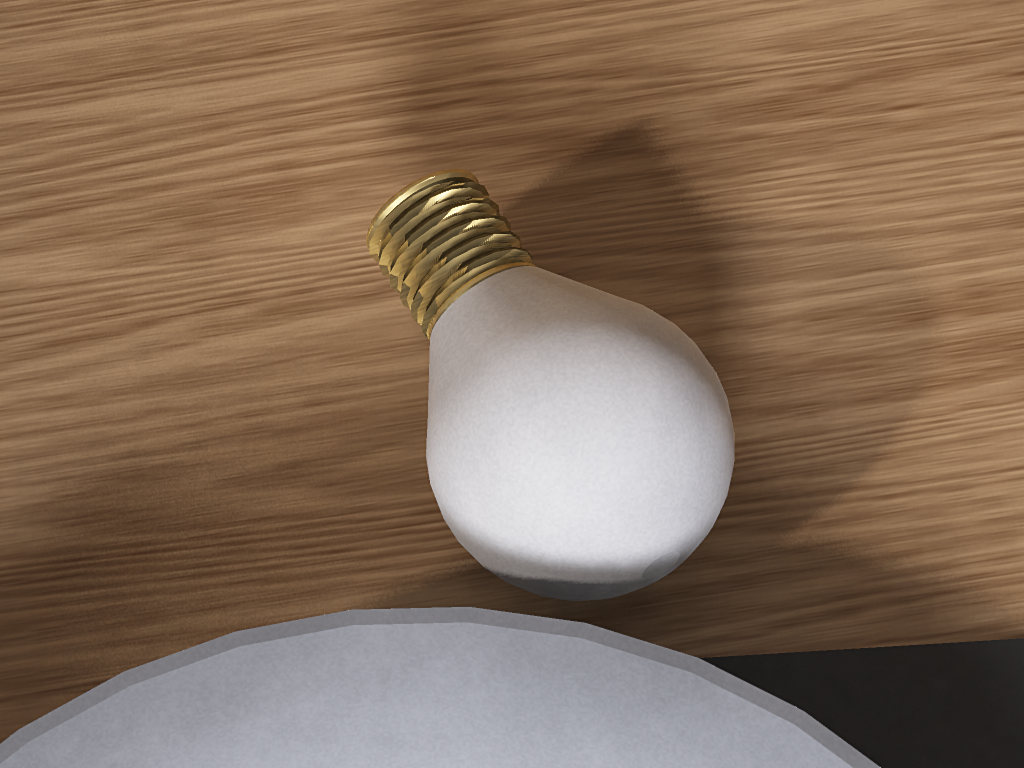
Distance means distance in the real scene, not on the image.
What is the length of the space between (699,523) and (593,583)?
22 mm

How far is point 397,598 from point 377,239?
0.226 feet

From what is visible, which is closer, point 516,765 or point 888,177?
point 516,765

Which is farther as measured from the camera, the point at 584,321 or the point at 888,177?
the point at 888,177

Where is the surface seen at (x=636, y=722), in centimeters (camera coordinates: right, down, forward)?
(2.2, 6.0, 67.4)

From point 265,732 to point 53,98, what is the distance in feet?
0.535

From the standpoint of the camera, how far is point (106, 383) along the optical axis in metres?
0.749

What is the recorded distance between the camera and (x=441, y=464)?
0.693 m

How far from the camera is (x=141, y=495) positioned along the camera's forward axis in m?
0.737

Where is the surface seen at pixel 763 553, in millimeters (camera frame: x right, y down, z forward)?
(48, 32, 725)

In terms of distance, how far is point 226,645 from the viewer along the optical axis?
671 mm

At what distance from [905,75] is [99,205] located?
0.166m

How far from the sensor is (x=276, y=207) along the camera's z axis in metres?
0.764

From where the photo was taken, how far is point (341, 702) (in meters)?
0.680

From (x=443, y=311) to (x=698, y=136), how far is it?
0.277ft

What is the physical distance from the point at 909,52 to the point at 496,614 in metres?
0.171

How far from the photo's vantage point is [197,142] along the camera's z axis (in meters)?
0.772

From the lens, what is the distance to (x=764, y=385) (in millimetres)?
741

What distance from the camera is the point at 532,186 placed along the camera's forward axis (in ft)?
2.505

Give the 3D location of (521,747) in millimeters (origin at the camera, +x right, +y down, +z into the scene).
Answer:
(2, 66, 684)
